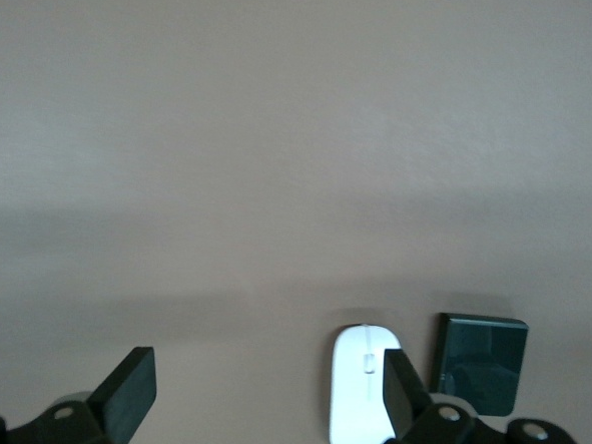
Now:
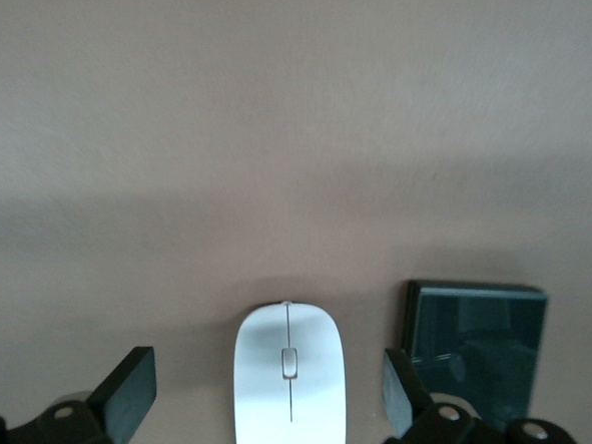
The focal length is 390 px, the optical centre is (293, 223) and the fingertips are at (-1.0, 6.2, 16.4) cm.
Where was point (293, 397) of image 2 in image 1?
[370, 385]
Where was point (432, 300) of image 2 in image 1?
[457, 327]
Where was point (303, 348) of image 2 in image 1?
[377, 354]
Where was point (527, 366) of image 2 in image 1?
[509, 386]
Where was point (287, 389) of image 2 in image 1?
[367, 381]
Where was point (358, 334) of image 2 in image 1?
[407, 348]
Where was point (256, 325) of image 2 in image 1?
[348, 338]
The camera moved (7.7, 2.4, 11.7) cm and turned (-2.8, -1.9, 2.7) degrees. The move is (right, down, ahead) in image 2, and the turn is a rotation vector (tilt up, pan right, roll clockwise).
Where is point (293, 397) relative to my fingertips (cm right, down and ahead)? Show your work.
In image 1: (370, 385)
Lens distortion: small
With the camera's turn undone = (370, 385) rotated by (2.8, 1.9, -2.7) degrees = (389, 360)
Disparity in x = 389 - 293 = 96 px
Pixels from centre = 389 - 293 = 96 px
Depth = (focal length * move right - pixels from centre * move ahead) / disparity = (390 * 7.7 - 96 * 11.7) / 96 = (3003 - 1123.2) / 96 = 1879.8 / 96 = 19.6 cm
Right of the camera = (x - centre x) * depth / focal length = (293 - 293) * 19.6 / 390 = 0.0 cm
Down from the camera = (y - centre y) * depth / focal length = (397 - 223) * 19.6 / 390 = 8.7 cm
From the fingertips = (right, down, depth) - fingertips = (0.0, 8.7, 19.6) - (-1.0, 6.2, 16.4) = (1.0, 2.5, 3.2) cm
Between the fingers? no
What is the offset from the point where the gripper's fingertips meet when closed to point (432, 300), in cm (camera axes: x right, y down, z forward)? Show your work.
In image 1: (457, 327)
Lens distortion: small
With the camera's turn undone = (457, 327) rotated by (2.8, 1.9, -2.7) degrees = (475, 300)
Disparity in x = 475 - 432 = 43 px
Pixels from centre = 475 - 293 = 182 px
Depth = (focal length * move right - pixels from centre * move ahead) / disparity = (390 * 7.7 - 182 * 11.7) / 43 = (3003 - 2129.4) / 43 = 873.6 / 43 = 20.3 cm
Right of the camera = (x - centre x) * depth / focal length = (432 - 293) * 20.3 / 390 = 7.2 cm
Down from the camera = (y - centre y) * depth / focal length = (300 - 223) * 20.3 / 390 = 4.0 cm
From the fingertips = (right, down, depth) - fingertips = (7.2, 4.0, 20.3) - (-1.0, 6.2, 16.4) = (8.2, -2.2, 3.9) cm
Between the fingers? no
